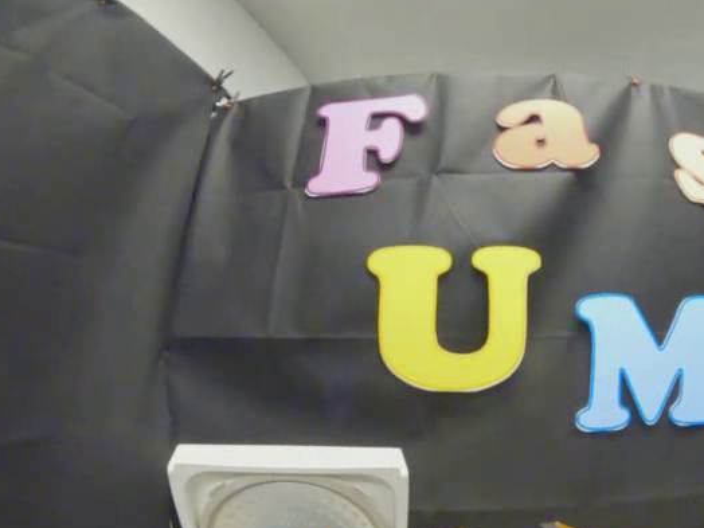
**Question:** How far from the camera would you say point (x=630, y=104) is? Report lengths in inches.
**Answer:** 35.2 inches.

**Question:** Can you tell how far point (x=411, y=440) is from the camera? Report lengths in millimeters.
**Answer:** 805 millimeters.

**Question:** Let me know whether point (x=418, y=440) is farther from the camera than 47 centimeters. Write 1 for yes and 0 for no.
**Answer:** 1

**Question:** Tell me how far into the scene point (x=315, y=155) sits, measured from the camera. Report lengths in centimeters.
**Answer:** 110.8 centimeters.

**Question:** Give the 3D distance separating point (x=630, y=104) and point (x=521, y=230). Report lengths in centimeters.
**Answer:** 54.5 centimeters.

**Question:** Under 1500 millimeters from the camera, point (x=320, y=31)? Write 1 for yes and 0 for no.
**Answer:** 0

